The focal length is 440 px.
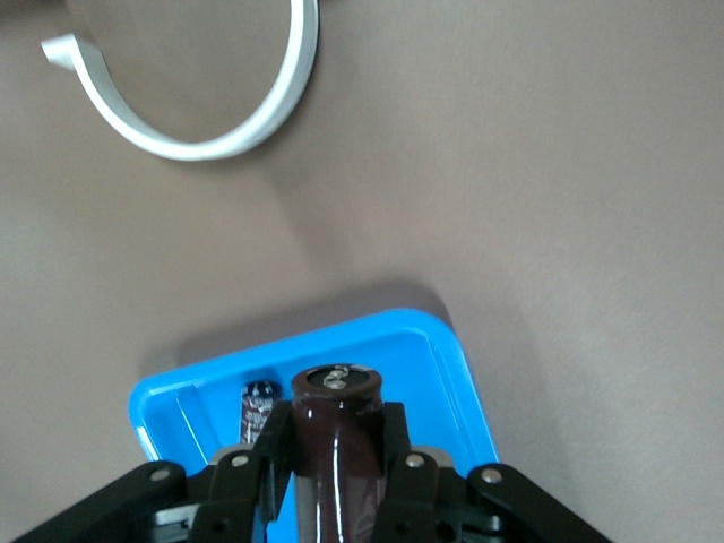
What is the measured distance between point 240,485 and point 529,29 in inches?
10.35

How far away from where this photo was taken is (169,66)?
0.291 meters

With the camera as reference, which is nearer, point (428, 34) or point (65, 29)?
point (428, 34)

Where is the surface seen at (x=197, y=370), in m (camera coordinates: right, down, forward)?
(-0.118, 0.066, 0.307)

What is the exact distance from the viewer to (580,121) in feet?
0.816

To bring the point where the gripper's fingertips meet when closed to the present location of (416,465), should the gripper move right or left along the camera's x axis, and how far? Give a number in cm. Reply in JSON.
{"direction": "right", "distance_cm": 2.4}

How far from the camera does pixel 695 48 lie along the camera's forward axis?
229mm

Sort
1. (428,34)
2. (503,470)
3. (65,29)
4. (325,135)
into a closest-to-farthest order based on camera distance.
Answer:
1. (503,470)
2. (428,34)
3. (325,135)
4. (65,29)

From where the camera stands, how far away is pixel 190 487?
0.113 metres

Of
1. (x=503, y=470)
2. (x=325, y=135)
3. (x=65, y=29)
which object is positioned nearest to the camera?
(x=503, y=470)

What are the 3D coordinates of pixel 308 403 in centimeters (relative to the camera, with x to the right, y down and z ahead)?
(-1.8, 4.0, 13.8)

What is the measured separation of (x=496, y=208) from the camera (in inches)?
10.63

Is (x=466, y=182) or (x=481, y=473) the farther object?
(x=466, y=182)

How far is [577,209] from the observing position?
0.855ft

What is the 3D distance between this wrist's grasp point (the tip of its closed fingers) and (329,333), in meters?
0.116

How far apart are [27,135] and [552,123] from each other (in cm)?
37.1

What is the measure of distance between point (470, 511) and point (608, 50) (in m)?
0.248

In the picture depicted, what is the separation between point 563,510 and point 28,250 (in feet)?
1.367

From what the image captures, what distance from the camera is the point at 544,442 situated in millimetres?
302

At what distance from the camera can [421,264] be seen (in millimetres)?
289

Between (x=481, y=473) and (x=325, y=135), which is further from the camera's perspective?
(x=325, y=135)

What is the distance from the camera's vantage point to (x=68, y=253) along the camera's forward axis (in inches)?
13.66

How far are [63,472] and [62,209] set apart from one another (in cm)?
25.4

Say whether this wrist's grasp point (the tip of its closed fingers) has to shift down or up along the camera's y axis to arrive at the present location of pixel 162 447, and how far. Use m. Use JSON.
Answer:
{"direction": "down", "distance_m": 0.073}

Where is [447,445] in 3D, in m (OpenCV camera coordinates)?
(0.059, 0.122, 0.316)

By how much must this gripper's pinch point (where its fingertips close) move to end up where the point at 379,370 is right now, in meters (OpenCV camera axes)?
(0.020, 0.005, 0.147)

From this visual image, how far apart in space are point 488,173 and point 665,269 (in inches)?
4.71
